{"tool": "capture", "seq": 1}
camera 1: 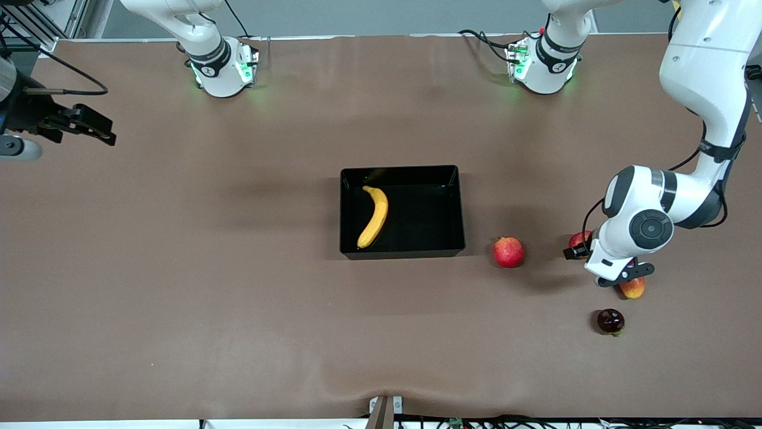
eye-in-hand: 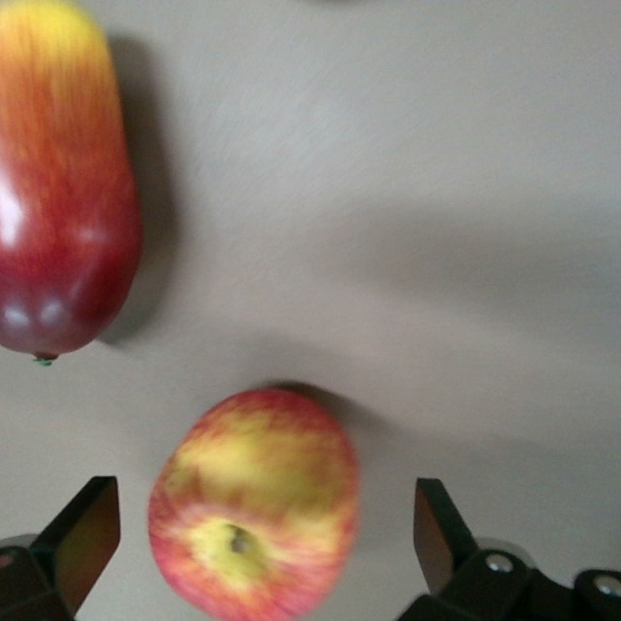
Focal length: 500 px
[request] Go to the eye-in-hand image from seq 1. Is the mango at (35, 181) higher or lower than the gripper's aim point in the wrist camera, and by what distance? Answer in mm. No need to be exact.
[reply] Up 104mm
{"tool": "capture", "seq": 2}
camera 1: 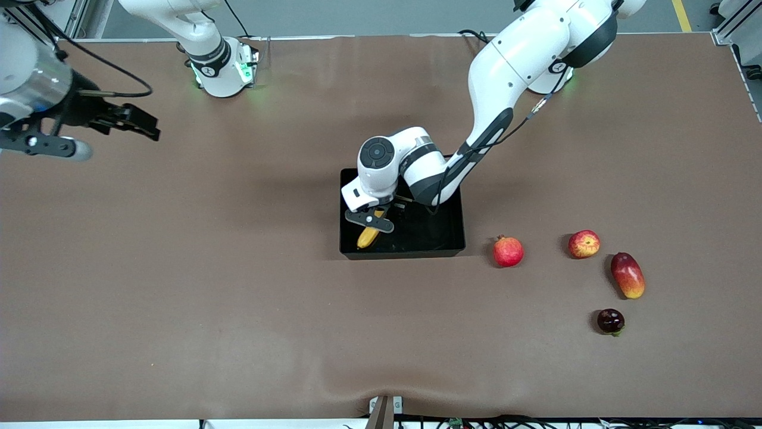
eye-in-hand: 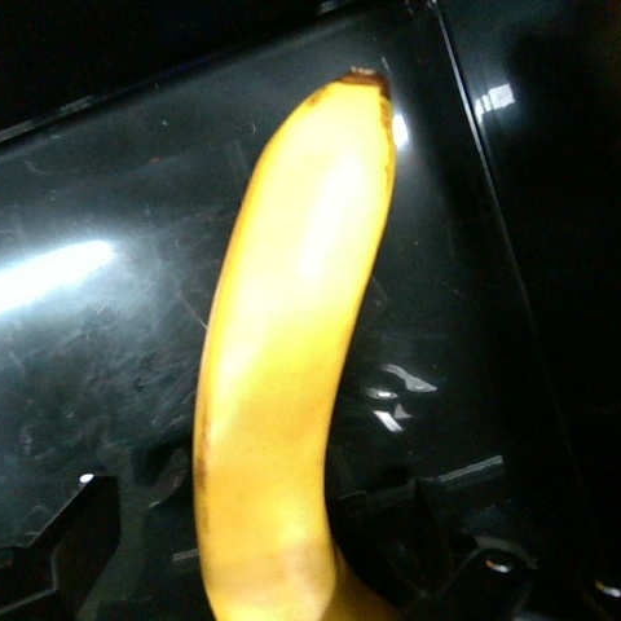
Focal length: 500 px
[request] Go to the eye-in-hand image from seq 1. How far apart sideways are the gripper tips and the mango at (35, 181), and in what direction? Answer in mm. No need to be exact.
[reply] Left 70mm
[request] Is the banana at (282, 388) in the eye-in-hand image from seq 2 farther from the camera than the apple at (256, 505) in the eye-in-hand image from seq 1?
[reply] No
